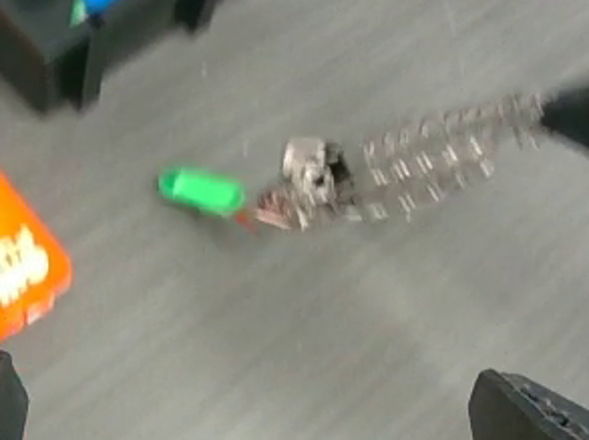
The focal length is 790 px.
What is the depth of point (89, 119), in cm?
44.6
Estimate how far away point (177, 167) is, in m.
0.45
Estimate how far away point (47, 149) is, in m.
0.43
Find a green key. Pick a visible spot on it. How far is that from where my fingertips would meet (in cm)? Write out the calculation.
Where the fingertips would meet: at (253, 388), depth ≈ 14.9 cm
Green key: at (204, 191), depth ≈ 43.0 cm
Ahead = object depth − fingertip depth = 43.0 − 14.9 = 28.1 cm
Right of the fingertips ≈ -3.3 cm
Down from the fingertips ≈ -7.2 cm
Distance = √(ahead² + right² + down²) = √(28.1² + (-3.3)² + (-7.2)²) = 29.2 cm
